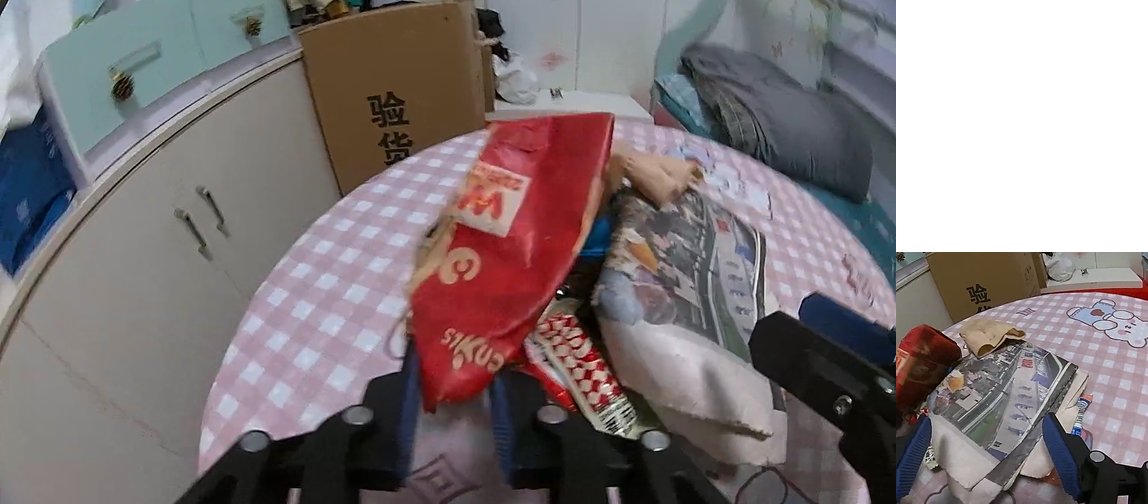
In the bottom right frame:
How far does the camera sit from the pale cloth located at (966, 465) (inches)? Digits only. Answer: 5
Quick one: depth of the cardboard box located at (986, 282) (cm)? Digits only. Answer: 86
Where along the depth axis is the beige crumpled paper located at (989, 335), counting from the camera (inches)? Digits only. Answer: 7
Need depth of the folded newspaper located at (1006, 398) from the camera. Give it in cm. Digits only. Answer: 16
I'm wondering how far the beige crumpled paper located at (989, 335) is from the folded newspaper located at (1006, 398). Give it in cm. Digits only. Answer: 6
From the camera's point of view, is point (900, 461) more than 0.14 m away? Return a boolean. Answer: False
